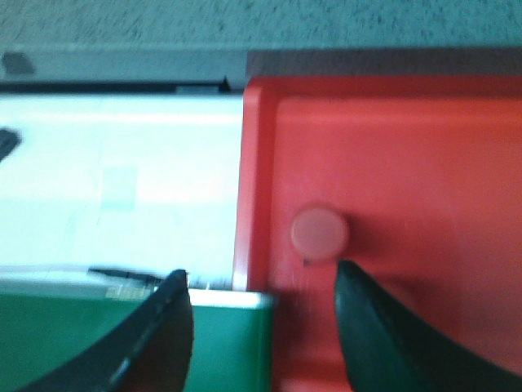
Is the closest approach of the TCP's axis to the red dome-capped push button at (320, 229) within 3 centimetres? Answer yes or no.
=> No.
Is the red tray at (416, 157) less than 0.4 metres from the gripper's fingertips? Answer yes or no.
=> Yes.
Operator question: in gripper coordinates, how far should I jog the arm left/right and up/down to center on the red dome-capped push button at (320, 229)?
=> Move 3.4 centimetres to the right and 3.9 centimetres down.
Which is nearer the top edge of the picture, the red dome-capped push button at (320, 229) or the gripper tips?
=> The red dome-capped push button at (320, 229) is nearer the top of the picture than the gripper tips.
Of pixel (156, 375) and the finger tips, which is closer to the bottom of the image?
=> Pixel (156, 375) is nearer the bottom of the image than the finger tips.
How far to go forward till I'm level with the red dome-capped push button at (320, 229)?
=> Something like 12.2 centimetres.
